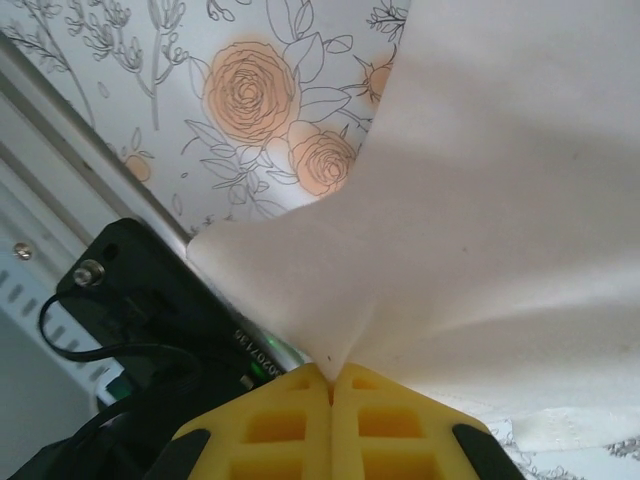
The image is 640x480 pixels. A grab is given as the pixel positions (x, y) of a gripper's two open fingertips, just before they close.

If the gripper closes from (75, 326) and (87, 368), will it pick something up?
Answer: Yes

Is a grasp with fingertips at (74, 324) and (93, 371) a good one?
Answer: Yes

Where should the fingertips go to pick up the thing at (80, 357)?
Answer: [[67, 326], [80, 368]]

